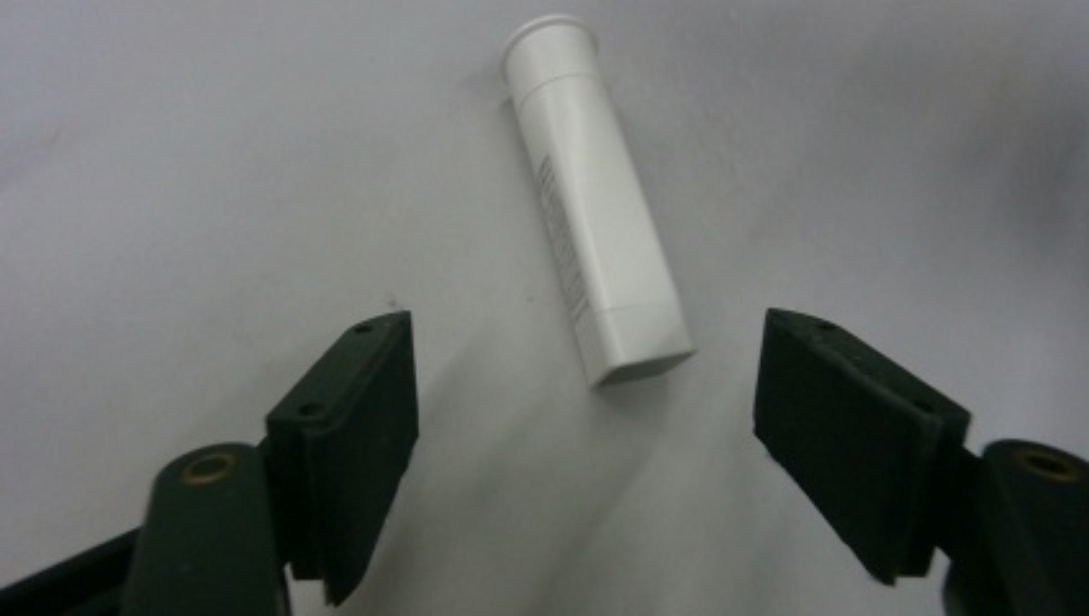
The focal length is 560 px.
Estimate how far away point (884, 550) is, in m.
0.071
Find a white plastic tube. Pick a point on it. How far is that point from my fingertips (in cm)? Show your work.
Where the fingertips would meet: at (591, 345), depth ~ 11.4 cm
White plastic tube: at (607, 247), depth ~ 11.9 cm
Ahead = object depth - fingertip depth = 11.9 - 11.4 = 0.5 cm
Right of the fingertips ~ 0.4 cm
Down from the fingertips ~ -2.0 cm
Total distance = sqrt(ahead**2 + right**2 + down**2) = sqrt(0.5**2 + 0.4**2 + (-2.0)**2) = 2.1 cm
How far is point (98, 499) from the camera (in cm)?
10.4
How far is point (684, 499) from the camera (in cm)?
12.2
